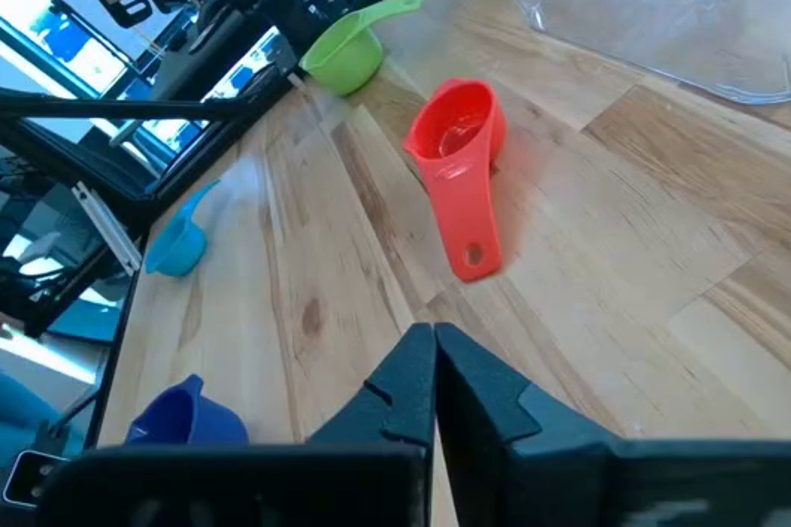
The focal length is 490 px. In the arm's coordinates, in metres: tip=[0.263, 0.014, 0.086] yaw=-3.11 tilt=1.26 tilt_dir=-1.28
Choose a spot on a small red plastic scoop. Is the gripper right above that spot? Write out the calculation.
Small red plastic scoop: at (452, 163)
Spot straight below the gripper: (605, 482)
Gap right in the picture ≈ -0.020 m
Gap up in the picture ≈ 0.172 m
Picture right, in the arm's axes = (cos(yaw), sin(yaw)) = (cos(-3.11), sin(-3.11)) = (-1.000, -0.032)
Picture up, in the arm's axes = (-sin(yaw), cos(yaw)) = (0.032, -1.000)
Move = gap right · picture right + gap up · picture up = -0.020 · (-1.000, -0.032) + 0.172 · (0.032, -1.000) = (0.026, -0.171) m
Target = tip + move = (0.263, 0.014) + (0.026, -0.171) = (0.289, -0.157) m
Distance to move = √(0.026² + (-0.171)²) = 0.173 m
Lined up (within 0.02 m)? 0.173 ≥ 0.02, so no
